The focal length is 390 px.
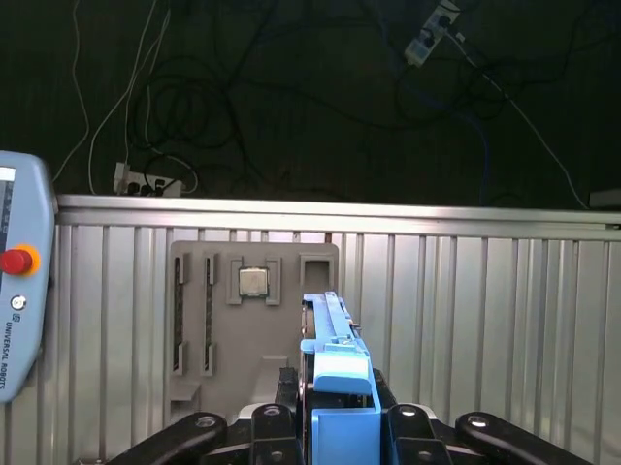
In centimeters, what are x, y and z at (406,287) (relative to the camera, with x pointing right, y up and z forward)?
(12.1, -6.3, 48.5)

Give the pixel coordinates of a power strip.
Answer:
[143,185]

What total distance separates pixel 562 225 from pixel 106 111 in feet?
4.52

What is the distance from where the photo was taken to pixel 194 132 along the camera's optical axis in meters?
1.30

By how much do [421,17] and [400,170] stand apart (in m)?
0.52

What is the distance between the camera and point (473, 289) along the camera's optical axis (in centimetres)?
48.7

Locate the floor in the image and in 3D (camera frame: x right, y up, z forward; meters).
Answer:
(290, 145), at (-0.068, 0.312, 1.303)

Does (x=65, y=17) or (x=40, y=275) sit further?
(x=65, y=17)

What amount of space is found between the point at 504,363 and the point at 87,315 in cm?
53.3

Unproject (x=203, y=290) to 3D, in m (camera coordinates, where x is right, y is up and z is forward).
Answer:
(-0.130, -0.064, 0.465)

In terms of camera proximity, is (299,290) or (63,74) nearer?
(299,290)

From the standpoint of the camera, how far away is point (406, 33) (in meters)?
1.29

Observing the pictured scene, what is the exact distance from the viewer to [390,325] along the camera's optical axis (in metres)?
0.49

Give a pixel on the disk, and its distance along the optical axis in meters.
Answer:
(328,328), 0.168 meters

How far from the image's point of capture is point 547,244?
0.49m

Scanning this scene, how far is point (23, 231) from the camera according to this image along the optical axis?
1.440 feet

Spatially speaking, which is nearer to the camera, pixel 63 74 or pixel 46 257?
pixel 46 257

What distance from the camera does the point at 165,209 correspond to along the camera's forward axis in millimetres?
479

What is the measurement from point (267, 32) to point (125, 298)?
44.25 inches

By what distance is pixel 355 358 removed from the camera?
0.13 metres
